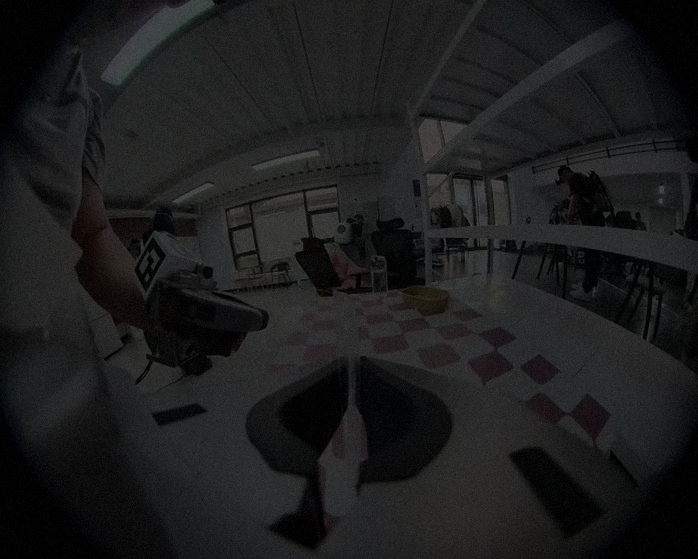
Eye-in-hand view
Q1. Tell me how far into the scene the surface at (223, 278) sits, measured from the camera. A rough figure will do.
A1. 4.5 meters, roughly.

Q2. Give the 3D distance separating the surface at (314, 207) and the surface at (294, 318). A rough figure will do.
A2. 3.1 meters or so.

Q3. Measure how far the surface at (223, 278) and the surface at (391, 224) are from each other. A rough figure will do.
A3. Around 5.4 meters.

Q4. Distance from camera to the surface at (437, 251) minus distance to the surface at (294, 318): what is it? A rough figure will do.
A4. Around 1.5 meters, I think.

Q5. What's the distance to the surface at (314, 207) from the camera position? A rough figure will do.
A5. 4.2 meters.

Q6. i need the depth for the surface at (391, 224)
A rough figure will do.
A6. The camera is 1.8 meters from the surface at (391, 224).

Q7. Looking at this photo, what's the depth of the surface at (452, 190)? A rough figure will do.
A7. It's 4.1 meters away.

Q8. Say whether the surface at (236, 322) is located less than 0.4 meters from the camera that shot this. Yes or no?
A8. Yes.

